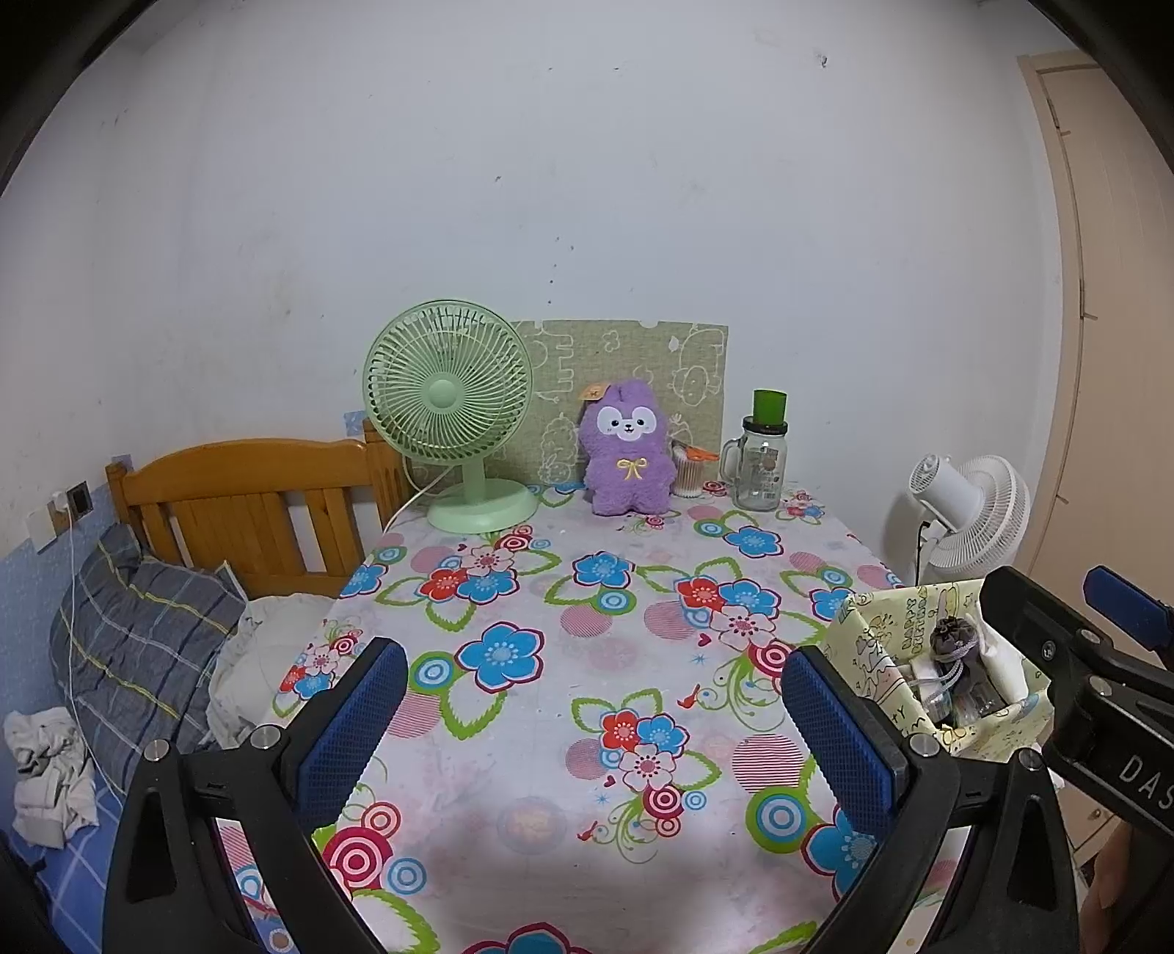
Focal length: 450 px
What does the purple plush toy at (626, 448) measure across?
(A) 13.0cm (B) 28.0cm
A
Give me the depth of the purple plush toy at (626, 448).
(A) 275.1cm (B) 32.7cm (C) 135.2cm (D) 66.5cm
D
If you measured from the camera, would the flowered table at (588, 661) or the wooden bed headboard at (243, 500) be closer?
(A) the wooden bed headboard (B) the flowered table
B
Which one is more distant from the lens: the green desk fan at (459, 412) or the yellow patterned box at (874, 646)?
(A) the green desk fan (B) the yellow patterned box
A
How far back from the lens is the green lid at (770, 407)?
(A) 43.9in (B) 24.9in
B
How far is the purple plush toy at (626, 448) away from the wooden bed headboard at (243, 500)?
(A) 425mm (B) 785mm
B
